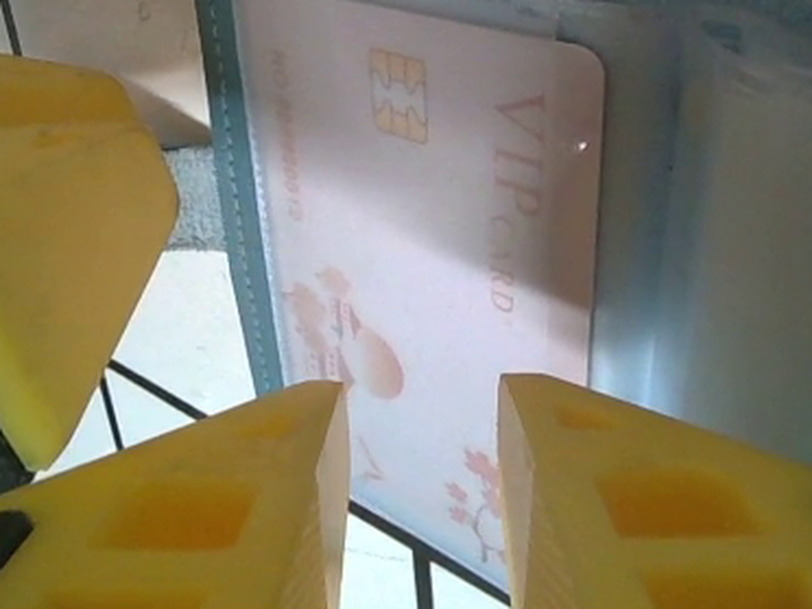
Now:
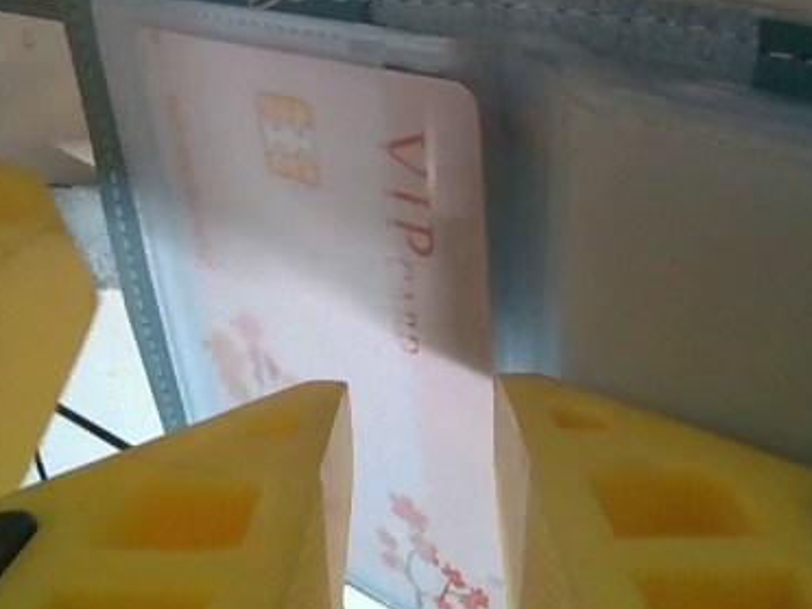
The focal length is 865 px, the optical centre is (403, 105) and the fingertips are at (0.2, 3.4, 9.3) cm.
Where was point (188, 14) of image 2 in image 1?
out of view
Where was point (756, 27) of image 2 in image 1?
out of view
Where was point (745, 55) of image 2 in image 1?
out of view
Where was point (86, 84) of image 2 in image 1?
[210, 44]
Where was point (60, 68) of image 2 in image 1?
[175, 38]
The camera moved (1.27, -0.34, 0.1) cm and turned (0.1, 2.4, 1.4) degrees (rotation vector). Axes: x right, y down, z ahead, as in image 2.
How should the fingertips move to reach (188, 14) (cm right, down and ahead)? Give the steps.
Match in image 1: out of view, so can't triangulate
Depth: about 11.3 cm
Right of the camera = (x - centre x) * depth / focal length = (188 - 403) * 11.3 / 865 = -2.8 cm
Down from the camera = (y - centre y) * depth / focal length = (14 - 105) * 11.3 / 865 = -1.2 cm
From the fingertips = (right, down, depth) - fingertips = (-2.8, -1.2, 11.3) - (0.2, 3.4, 9.3) = (-3.0, -4.6, 2.0) cm
Is that point where the fingertips would close? no
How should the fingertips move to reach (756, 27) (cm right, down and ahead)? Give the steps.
Match in image 1: out of view, so can't triangulate
Depth: about 7.5 cm
Right of the camera = (x - centre x) * depth / focal length = (756 - 403) * 7.5 / 865 = 3.1 cm
Down from the camera = (y - centre y) * depth / focal length = (27 - 105) * 7.5 / 865 = -0.7 cm
From the fingertips = (right, down, depth) - fingertips = (3.1, -0.7, 7.5) - (0.2, 3.4, 9.3) = (2.9, -4.1, -1.8) cm
Is that point where the fingertips would close? no
